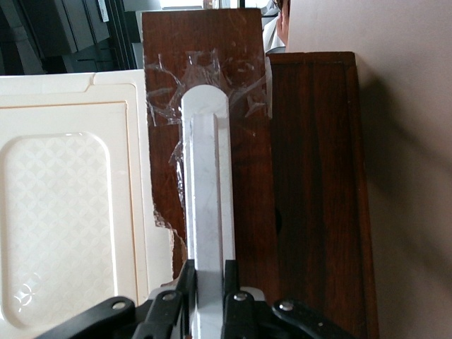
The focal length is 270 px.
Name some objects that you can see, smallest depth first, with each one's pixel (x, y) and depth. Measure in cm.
- clear plastic tape: [172, 77]; 17.2 cm
- brown wooden board: [235, 35]; 17.2 cm
- dark brown wooden box: [302, 226]; 27.7 cm
- brown wooden board: [325, 263]; 27.8 cm
- white plastic container: [78, 231]; 28.7 cm

